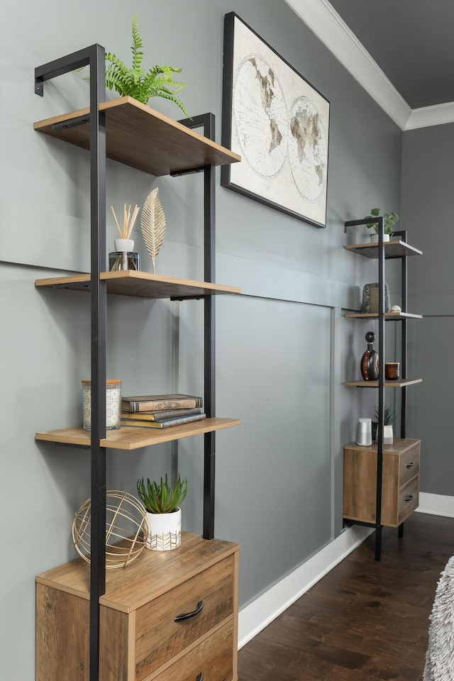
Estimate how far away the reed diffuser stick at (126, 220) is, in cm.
146.7
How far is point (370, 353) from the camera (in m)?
3.42
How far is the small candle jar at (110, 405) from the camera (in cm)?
137.5
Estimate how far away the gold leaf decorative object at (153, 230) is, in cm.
155.1
